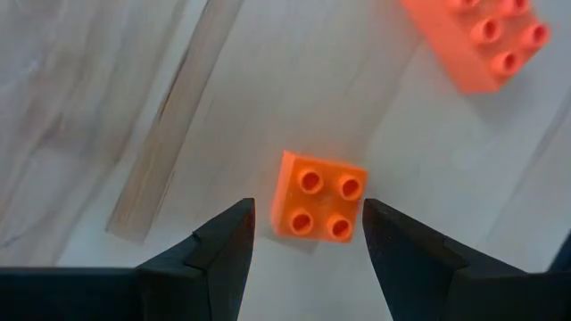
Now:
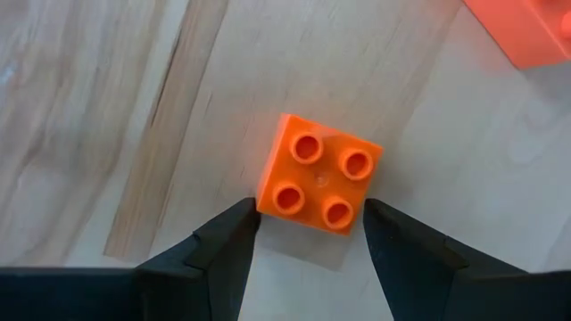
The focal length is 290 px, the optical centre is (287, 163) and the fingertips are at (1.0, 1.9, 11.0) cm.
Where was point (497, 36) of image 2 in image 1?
[446, 68]
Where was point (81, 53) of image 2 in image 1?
[100, 54]
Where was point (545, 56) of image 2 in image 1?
[478, 86]
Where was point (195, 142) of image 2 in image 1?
[196, 139]
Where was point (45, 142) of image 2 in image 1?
[61, 126]
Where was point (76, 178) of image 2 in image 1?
[85, 163]
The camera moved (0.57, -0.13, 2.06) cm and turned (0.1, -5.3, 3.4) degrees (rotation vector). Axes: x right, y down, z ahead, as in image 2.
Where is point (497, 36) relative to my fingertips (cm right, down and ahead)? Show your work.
Same point in image 1: (446, 68)
Lens distortion: small
Without the rotation = (446, 68) rotated by (-0.1, 5.3, -3.4) degrees = (476, 53)
Shift in x = 476 - 497 = -21 px
Pixels from centre = 476 - 287 = 189 px
Depth = (focal length · move right - pixels from centre · move ahead) / shift = (290 · 0.57 - 189 · 2.06) / (-21) = (165.3 - 389.34) / (-21) = -224.04 / (-21) = 10.7 cm
Right of the camera ≈ 7.9 cm
Down from the camera ≈ -4.8 cm
From the fingertips = (right, down, depth) - fingertips = (7.9, -4.8, 10.7) - (1.0, 1.9, 11.0) = (6.9, -6.7, -0.3) cm
If I closed now, would that point be between the fingertips? no
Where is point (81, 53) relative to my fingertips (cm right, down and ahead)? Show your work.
Same point in image 1: (100, 54)
Lens distortion: small
Without the rotation = (100, 54) rotated by (-0.1, 5.3, -3.4) degrees = (130, 70)
Shift in x = 130 - 81 = 49 px
Pixels from centre = 130 - 287 = -157 px
Depth = (focal length · move right - pixels from centre · move ahead) / shift = (290 · 0.57 - (-157) · 2.06) / 49 = (165.3 - (-323.42)) / 49 = 488.72 / 49 = 10.0 cm
Right of the camera = (x - centre x) · depth / focal length = (81 - 287) · 10.0 / 290 = -7.1 cm
Down from the camera = (y - centre y) · depth / focal length = (53 - 163) · 10.0 / 290 = -3.8 cm
From the fingertips = (right, down, depth) - fingertips = (-7.1, -3.8, 10.0) - (1.0, 1.9, 11.0) = (-8.1, -5.7, -1.0) cm
If I closed now, would that point be between the fingertips? no
